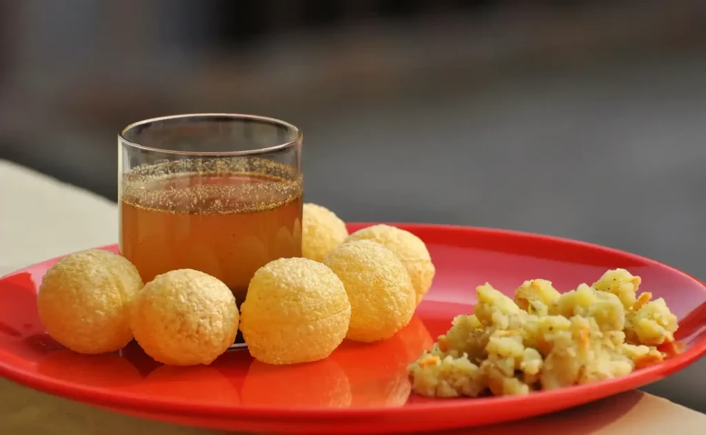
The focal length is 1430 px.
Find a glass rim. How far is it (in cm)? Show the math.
Pixel: (212, 153)
Edges: (118, 134), (301, 134)
Size in pixels = 301 - 118 = 183 px
Actual size ≈ 7.7 cm
Distance = focal length * actual size / size in pixels = 1430 * 7.7 / 183 = 60.2 cm
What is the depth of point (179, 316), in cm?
54.0
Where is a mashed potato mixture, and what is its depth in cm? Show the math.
Pixel: (547, 339)
Edges: (409, 369), (671, 314)
Size in pixels = sqrt((671 - 409)^2 + (369 - 314)^2) = 268 px
Actual size ≈ 9.9 cm
Distance = focal length * actual size / size in pixels = 1430 * 9.9 / 268 = 52.8 cm
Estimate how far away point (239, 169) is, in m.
0.594
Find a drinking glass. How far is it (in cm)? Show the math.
Pixel: (209, 194)
Edges: (118, 200), (301, 191)
Size in pixels = sqrt((301 - 118)^2 + (200 - 191)^2) = 183 px
Actual size ≈ 7.5 cm
Distance = focal length * actual size / size in pixels = 1430 * 7.5 / 183 = 58.6 cm
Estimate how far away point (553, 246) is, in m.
0.664
